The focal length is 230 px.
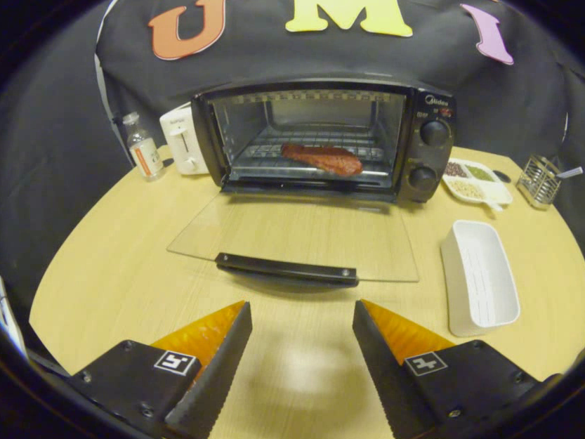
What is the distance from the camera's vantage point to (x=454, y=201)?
312 millimetres

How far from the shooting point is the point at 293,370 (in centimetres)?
15.3

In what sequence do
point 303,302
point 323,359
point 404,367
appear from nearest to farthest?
point 404,367 → point 323,359 → point 303,302

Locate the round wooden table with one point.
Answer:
(117, 270)

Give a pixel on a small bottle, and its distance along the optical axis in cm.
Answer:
[144, 147], 39.8 cm

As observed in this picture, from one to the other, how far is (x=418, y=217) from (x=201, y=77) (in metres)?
0.720

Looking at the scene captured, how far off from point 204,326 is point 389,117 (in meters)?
0.370

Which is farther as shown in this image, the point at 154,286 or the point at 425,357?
the point at 154,286

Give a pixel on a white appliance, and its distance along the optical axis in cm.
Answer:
(182,140), 36.7 cm

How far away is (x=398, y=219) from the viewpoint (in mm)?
298

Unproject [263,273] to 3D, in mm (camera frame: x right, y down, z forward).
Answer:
(-28, 59, 208)

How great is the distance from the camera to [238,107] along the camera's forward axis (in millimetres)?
324

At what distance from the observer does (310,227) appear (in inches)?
11.87

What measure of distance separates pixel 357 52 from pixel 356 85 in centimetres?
41.9

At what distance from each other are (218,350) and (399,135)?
0.992ft

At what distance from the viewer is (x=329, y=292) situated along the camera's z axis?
0.724 feet

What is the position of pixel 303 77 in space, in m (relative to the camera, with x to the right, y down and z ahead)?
(0.010, -0.208, 0.234)

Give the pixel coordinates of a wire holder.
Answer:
(539,180)

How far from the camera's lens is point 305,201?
34.7 centimetres

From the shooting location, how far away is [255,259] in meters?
0.207

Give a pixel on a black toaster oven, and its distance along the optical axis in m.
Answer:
(426,147), 0.232 m

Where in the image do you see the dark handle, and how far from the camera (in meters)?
(285,270), 0.196 meters

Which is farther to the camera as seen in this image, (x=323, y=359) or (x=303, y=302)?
(x=303, y=302)
